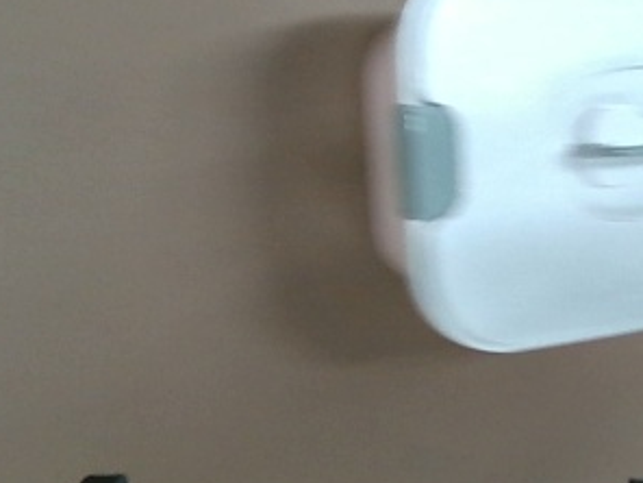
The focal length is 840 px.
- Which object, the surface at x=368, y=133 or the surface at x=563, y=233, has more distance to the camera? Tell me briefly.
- Probably the surface at x=368, y=133.
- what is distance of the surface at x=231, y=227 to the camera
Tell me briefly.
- Close to 0.598 m.
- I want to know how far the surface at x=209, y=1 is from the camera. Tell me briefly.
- Around 0.575 m.
